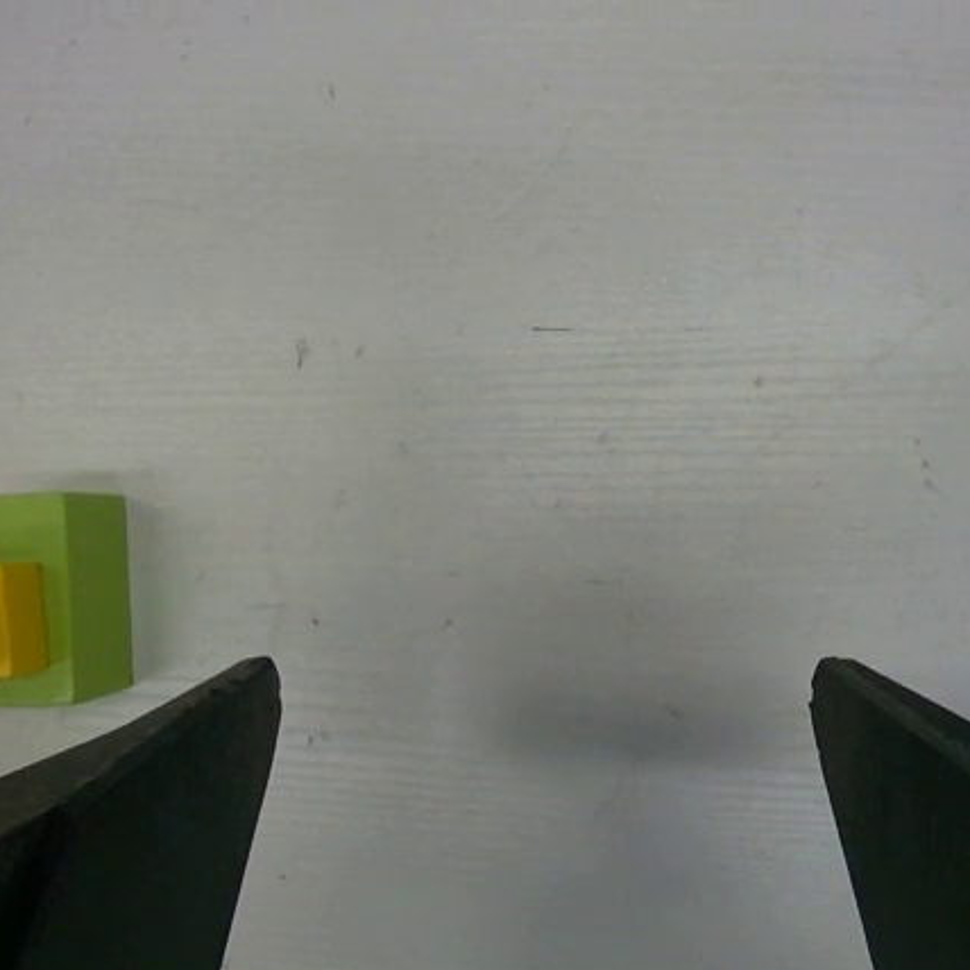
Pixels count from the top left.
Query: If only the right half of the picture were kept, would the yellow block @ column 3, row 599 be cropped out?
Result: Yes
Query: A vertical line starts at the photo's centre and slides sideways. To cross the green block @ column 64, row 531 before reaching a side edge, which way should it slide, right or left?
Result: Left
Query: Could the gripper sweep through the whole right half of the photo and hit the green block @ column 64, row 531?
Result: No
